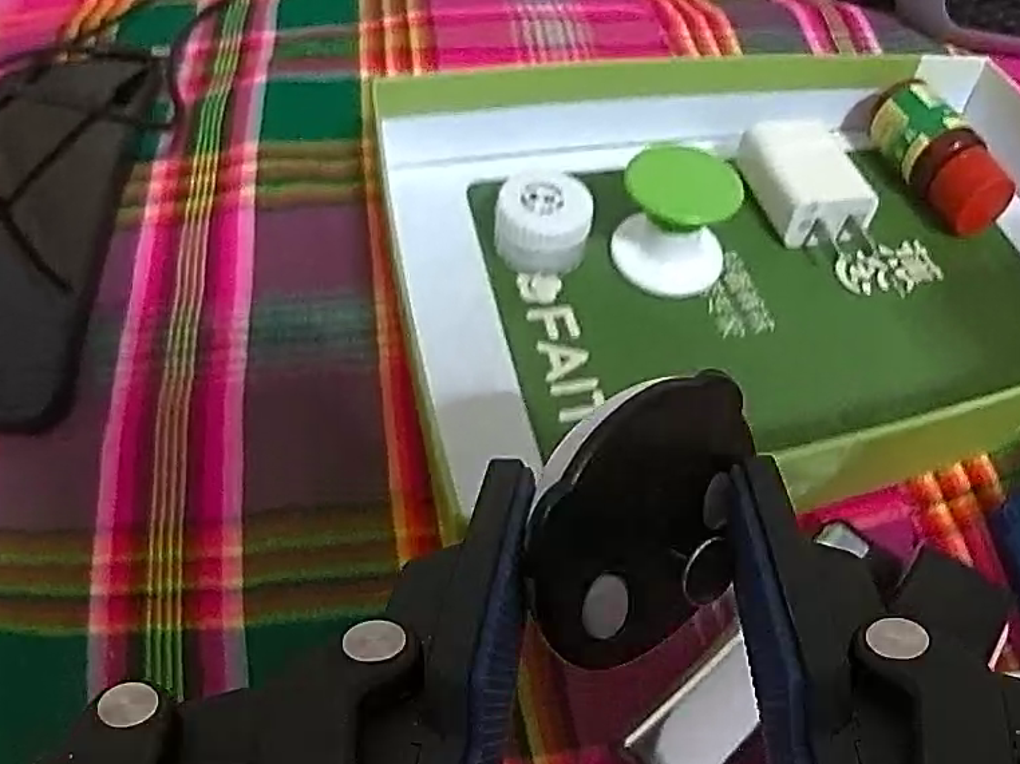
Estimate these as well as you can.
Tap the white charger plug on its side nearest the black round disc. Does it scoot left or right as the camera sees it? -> right
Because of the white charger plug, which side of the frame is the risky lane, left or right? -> right
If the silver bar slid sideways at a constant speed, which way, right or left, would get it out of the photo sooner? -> right
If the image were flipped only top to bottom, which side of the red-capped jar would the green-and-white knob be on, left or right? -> left
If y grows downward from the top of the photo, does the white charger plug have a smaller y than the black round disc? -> yes
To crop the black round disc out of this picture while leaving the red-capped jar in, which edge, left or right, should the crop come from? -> left
